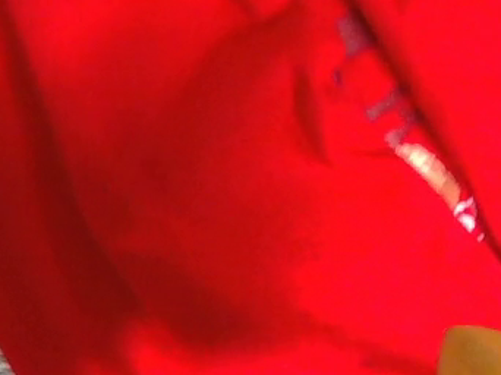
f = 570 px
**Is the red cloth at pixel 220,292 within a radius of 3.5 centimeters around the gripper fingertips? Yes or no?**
no

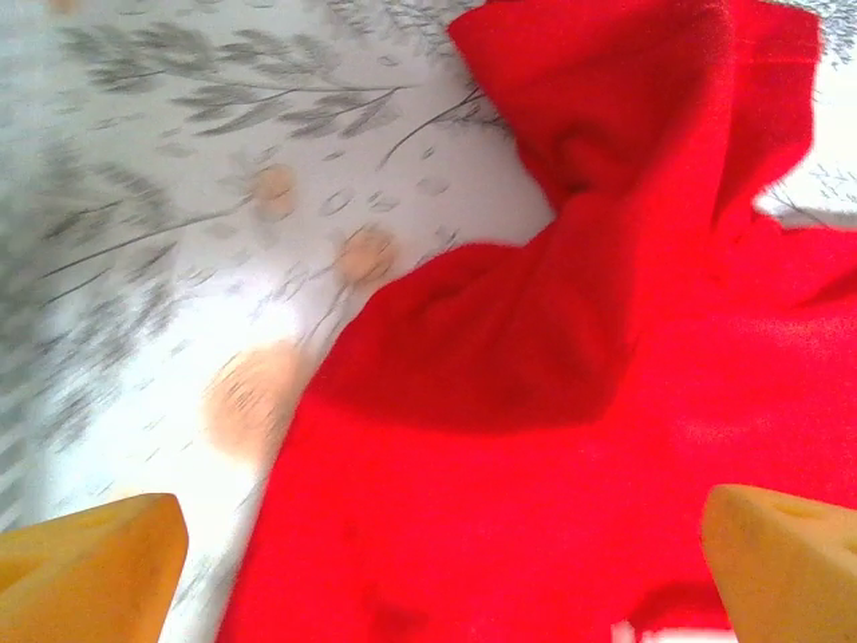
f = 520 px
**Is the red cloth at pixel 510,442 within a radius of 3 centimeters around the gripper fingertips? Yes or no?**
no

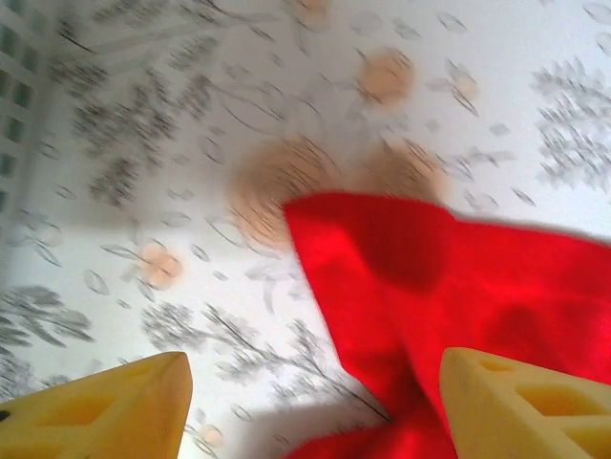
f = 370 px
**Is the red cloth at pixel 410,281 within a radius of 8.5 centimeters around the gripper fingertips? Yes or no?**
yes

